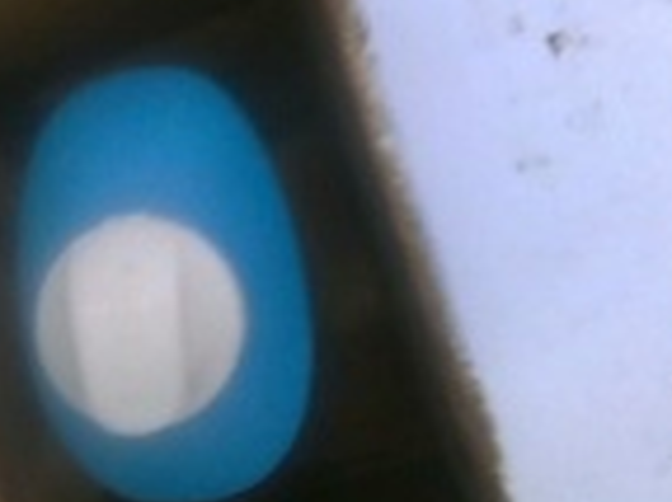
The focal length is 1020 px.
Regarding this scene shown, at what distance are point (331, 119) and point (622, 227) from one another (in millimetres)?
102

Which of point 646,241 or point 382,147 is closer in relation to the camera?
point 382,147

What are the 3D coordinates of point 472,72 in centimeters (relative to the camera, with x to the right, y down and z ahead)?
(4.4, -6.1, 35.6)

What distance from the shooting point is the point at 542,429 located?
0.358 meters

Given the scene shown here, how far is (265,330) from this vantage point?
0.582ft

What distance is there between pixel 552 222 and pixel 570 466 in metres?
0.081

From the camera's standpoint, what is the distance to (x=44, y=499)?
0.220 m

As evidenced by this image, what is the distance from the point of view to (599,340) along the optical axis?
358 millimetres

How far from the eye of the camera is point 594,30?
0.357 meters

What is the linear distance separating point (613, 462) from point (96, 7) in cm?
22.6

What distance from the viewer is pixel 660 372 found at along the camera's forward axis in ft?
1.179

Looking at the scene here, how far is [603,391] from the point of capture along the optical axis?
35.9cm

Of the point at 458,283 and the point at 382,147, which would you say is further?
the point at 458,283

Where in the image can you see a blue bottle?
(166, 288)

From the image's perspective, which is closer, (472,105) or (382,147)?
(382,147)

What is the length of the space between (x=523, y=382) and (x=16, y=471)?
19.7 cm

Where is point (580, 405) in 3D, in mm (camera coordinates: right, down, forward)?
(78, 50, 359)

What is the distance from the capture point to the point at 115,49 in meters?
0.315
